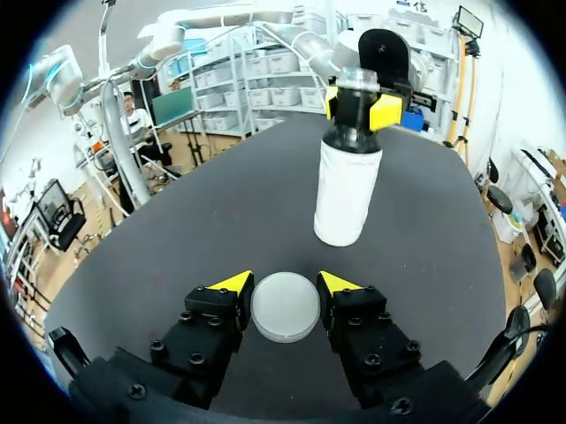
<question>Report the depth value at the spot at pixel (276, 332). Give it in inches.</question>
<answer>2.9</answer>
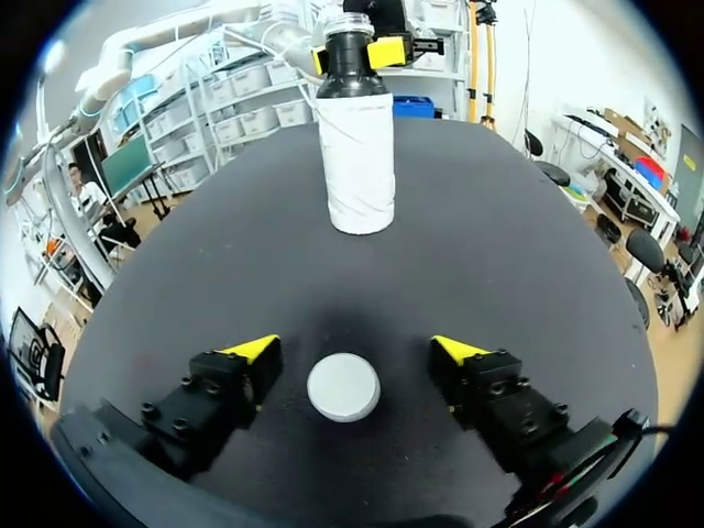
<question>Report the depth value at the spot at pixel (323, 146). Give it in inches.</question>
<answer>7.0</answer>
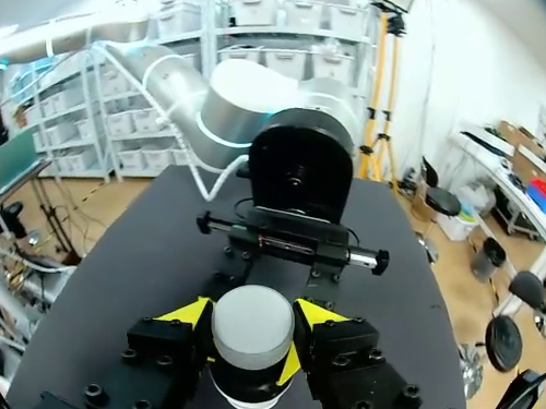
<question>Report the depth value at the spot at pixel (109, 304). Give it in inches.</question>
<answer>10.6</answer>
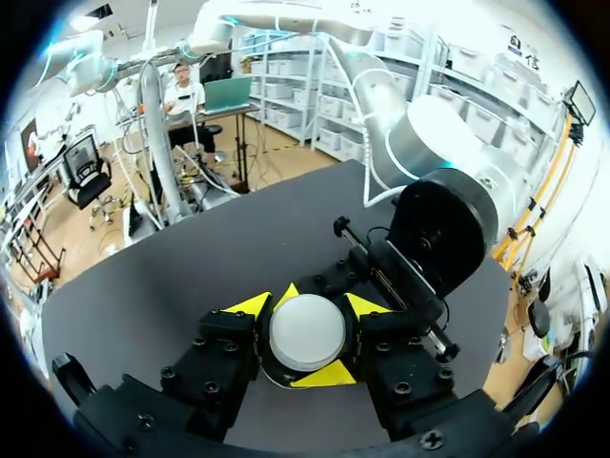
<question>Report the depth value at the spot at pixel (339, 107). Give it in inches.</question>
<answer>71.5</answer>
